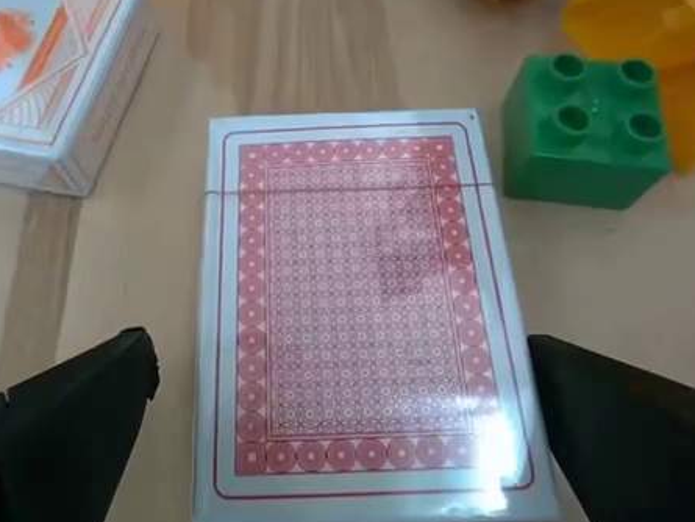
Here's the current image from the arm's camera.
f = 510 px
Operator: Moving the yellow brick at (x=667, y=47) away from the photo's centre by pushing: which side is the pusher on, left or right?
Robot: Left.
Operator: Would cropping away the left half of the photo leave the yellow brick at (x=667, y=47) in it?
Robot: Yes.
